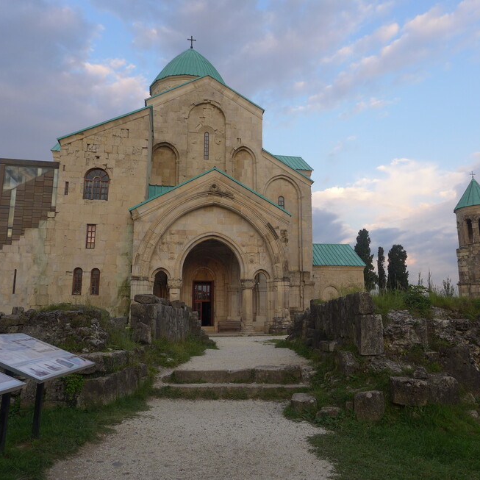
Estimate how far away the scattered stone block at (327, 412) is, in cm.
597.7
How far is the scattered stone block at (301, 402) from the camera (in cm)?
638.7
